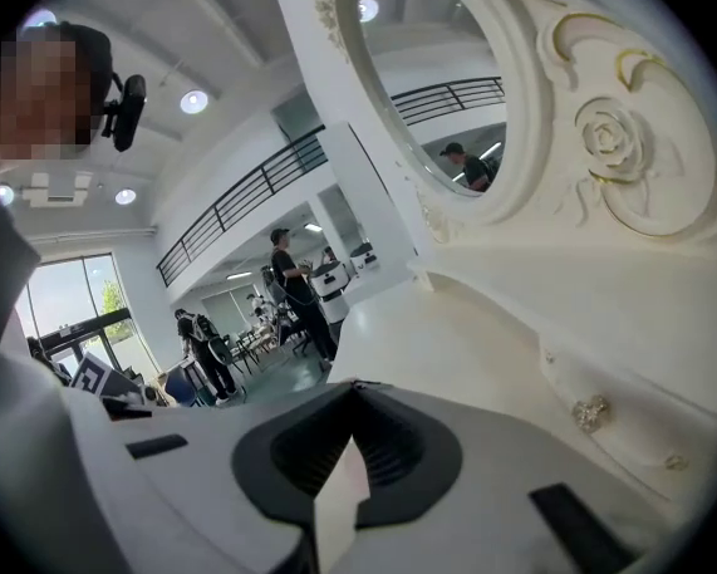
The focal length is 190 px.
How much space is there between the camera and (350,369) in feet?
1.16

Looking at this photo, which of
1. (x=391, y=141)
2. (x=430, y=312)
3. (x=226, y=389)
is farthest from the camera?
(x=226, y=389)

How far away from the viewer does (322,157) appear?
3308 mm

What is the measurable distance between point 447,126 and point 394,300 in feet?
1.68

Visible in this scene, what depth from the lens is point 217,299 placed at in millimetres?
4801

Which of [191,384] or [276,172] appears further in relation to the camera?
[276,172]

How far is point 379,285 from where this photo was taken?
4.407 ft

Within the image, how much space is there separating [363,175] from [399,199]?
366 mm

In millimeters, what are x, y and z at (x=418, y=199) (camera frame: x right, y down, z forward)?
(194, -281, 565)

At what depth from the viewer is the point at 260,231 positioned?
3.55 meters

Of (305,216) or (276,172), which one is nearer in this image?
(276,172)

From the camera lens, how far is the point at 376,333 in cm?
46.6

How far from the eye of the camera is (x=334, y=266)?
2.70 metres

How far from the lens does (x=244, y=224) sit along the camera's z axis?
3.54 metres

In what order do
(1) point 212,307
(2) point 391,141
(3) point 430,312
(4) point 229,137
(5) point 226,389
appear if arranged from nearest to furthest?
1. (3) point 430,312
2. (2) point 391,141
3. (5) point 226,389
4. (4) point 229,137
5. (1) point 212,307

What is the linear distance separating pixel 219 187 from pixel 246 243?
1556 millimetres

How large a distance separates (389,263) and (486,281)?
1.10 metres

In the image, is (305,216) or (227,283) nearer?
(305,216)

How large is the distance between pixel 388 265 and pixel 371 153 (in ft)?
2.48

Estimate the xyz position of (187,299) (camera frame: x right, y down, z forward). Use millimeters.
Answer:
(-4919, 352, 4331)

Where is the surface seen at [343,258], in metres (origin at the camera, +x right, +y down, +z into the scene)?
(-0.274, -0.529, 3.429)

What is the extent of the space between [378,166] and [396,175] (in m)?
0.32

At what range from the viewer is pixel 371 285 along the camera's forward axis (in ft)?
4.42
